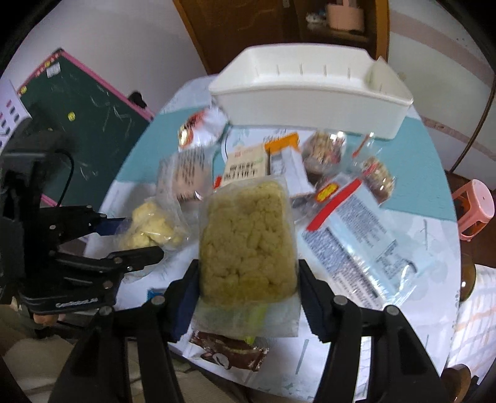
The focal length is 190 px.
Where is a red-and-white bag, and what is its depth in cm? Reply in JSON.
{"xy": [200, 127], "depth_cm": 27.4}
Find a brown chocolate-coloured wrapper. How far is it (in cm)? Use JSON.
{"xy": [229, 353], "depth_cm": 14.0}
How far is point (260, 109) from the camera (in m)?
0.263
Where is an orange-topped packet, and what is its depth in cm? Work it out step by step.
Position in the image: (284, 145)
Opposite edges: (269, 172), (303, 162)
Span in pixels = √((303 - 269)² + (172 - 162)²) = 35 px
Actual span ≈ 4.1 cm
Distance from the camera = focal length × actual span / span in pixels = 190 × 4.1 / 35 = 22.3 cm
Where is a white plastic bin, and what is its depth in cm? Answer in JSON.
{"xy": [310, 90], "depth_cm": 20.3}
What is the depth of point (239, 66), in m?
0.316
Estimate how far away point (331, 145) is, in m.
0.222
